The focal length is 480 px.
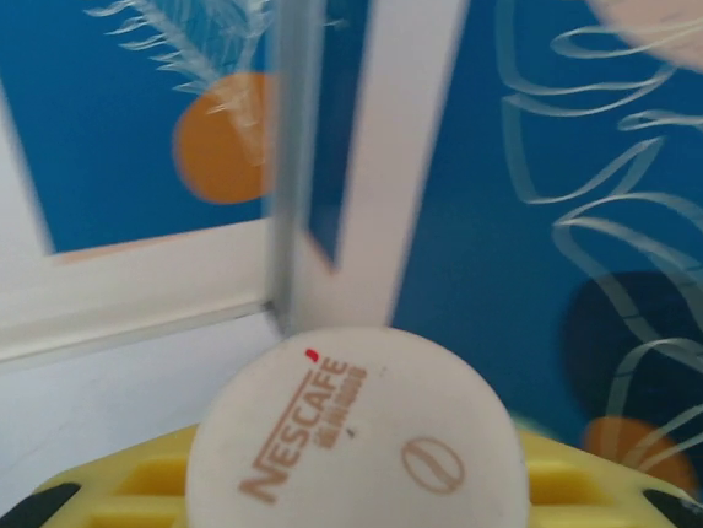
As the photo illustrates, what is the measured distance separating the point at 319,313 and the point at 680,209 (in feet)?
1.53

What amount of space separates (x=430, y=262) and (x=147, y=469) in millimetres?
327

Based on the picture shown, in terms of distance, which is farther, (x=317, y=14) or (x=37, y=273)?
(x=37, y=273)

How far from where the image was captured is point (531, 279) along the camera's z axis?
0.29 meters

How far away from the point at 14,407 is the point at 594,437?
22.02 inches

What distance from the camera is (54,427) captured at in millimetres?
503

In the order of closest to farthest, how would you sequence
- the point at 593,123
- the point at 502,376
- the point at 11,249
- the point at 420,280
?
the point at 593,123 < the point at 502,376 < the point at 420,280 < the point at 11,249

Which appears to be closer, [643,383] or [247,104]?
[643,383]

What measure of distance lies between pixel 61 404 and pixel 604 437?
0.53 m

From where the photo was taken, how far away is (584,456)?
7.2 centimetres

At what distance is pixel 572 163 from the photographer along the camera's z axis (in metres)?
0.25

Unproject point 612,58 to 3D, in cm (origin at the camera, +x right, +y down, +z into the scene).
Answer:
(12.0, -9.4, 21.9)

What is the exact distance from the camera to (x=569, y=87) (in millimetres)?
242

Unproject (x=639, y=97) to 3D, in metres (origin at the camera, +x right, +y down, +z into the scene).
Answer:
(0.128, -0.074, 0.212)

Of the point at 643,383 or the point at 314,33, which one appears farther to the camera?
the point at 314,33

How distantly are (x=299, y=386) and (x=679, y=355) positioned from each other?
0.22 m

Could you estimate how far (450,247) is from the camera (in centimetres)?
35.5

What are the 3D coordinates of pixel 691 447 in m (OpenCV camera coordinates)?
(0.157, 0.085, 0.222)

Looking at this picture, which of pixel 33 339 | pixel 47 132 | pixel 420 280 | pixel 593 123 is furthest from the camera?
pixel 33 339

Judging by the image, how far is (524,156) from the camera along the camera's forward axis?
0.907ft

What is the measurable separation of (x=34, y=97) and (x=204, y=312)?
0.34 meters

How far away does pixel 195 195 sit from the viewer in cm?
56.5

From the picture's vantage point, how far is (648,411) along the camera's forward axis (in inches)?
9.33
